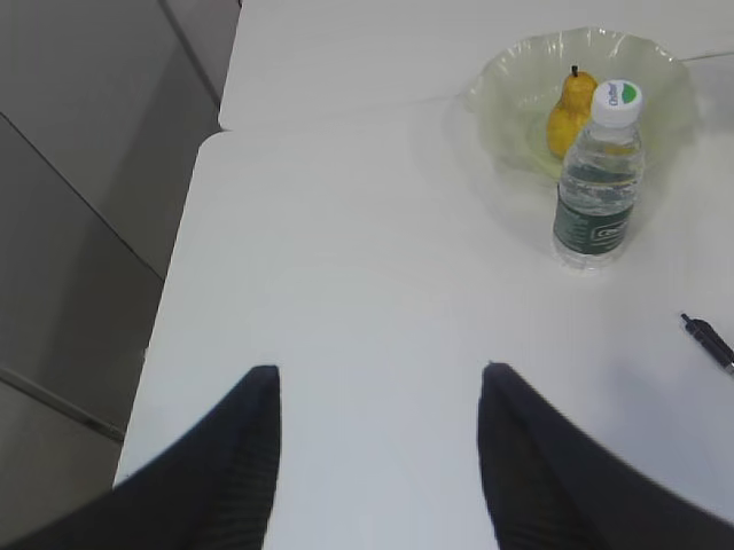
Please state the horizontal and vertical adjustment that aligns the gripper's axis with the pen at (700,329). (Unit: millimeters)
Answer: Go 261 mm right and 144 mm down.
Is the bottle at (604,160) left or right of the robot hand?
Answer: Pretty sure it's right.
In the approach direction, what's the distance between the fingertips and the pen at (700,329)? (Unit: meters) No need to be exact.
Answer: 0.30 m ahead.
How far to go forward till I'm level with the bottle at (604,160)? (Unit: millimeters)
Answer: Still 312 mm.
